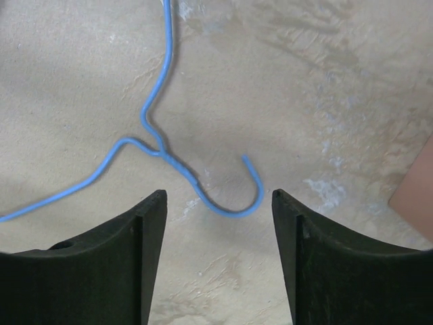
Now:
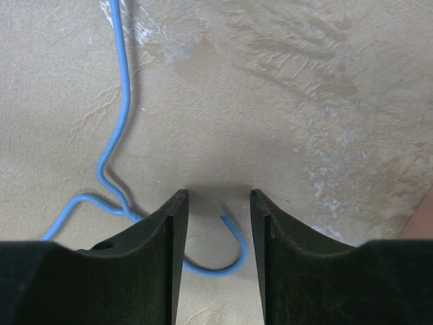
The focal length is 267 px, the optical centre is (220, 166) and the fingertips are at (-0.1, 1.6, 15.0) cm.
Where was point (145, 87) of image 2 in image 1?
[185, 55]
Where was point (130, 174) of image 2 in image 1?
[168, 129]
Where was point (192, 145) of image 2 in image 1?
[220, 105]
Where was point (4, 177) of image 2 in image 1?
[66, 129]
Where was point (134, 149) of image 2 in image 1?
[173, 107]
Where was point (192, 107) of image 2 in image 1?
[222, 72]
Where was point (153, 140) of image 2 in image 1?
[189, 100]
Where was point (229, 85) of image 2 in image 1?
[252, 55]
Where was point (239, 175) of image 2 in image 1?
[258, 132]
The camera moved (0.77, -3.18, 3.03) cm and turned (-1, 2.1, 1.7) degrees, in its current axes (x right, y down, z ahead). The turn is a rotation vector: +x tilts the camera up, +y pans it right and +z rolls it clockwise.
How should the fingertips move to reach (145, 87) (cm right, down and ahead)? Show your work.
Same point in image 1: (185, 55)
Lens distortion: small
With the camera's turn undone = (185, 55) rotated by (1, -2.1, -1.7) degrees = (171, 50)
Parallax in y = 50 − 87 = -37 px
Pixels from centre = 50 − 166 = -116 px
Depth = (focal length × move down − pixels from centre × move ahead) / parallax = (267 × (-3.18) − (-116) × 3.03) / (-37) = (-849.06 − (-351.48)) / (-37) = -497.58 / (-37) = 13.4 cm
Right of the camera = (x − centre x) × depth / focal length = (145 − 220) × 13.4 / 267 = -3.8 cm
Down from the camera = (y − centre y) × depth / focal length = (87 − 166) × 13.4 / 267 = -4.0 cm
Offset = (right, down, depth) − fingertips = (-3.8, -4.0, 13.4) − (-0.1, 1.6, 15.0) = (-3.7, -5.6, -1.6) cm
Between the fingers? no
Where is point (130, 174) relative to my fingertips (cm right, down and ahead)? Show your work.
Same point in image 1: (168, 129)
Lens distortion: small
With the camera's turn undone = (168, 129) rotated by (1, -2.1, -1.7) degrees = (156, 126)
Parallax in y = 126 − 174 = -48 px
Pixels from centre = 126 − 166 = -40 px
Depth = (focal length × move down − pixels from centre × move ahead) / parallax = (267 × (-3.18) − (-40) × 3.03) / (-48) = (-849.06 − (-121.2)) / (-48) = -727.86 / (-48) = 15.2 cm
Right of the camera = (x − centre x) × depth / focal length = (130 − 220) × 15.2 / 267 = -5.1 cm
Down from the camera = (y − centre y) × depth / focal length = (174 − 166) × 15.2 / 267 = 0.5 cm
Offset = (right, down, depth) − fingertips = (-5.1, 0.5, 15.2) − (-0.1, 1.6, 15.0) = (-5.0, -1.1, 0.2) cm
Between the fingers? no
